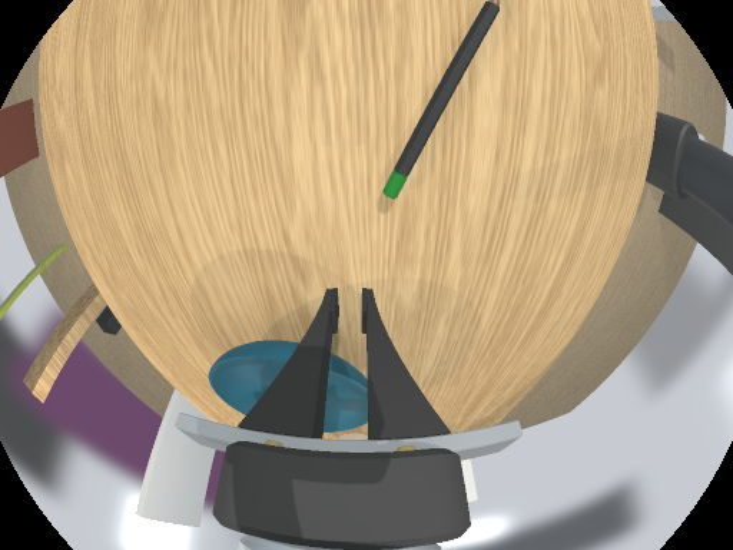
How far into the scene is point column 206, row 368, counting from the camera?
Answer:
258 mm.
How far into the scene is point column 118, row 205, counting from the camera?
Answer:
128 mm.
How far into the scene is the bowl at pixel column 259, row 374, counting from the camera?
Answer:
247 mm.
